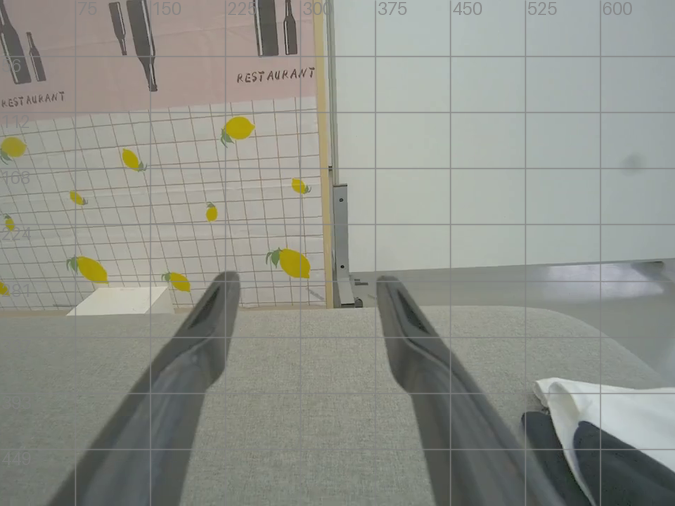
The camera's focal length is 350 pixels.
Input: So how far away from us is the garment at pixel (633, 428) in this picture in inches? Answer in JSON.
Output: {"answer_in": 10.1}
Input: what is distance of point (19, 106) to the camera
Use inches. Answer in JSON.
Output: {"answer_in": 29.1}
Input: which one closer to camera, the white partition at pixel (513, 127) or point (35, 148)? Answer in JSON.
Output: {"answer": "point (35, 148)"}
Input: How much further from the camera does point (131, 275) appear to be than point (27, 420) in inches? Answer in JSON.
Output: {"answer_in": 26.6}
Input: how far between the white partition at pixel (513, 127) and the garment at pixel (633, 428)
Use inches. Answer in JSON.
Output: {"answer_in": 35.4}
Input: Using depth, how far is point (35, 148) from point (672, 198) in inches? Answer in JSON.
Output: {"answer_in": 69.6}
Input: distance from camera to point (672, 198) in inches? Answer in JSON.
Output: {"answer_in": 42.6}
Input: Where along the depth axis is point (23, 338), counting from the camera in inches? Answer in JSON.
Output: {"answer_in": 14.9}
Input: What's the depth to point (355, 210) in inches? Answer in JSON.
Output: {"answer_in": 41.6}
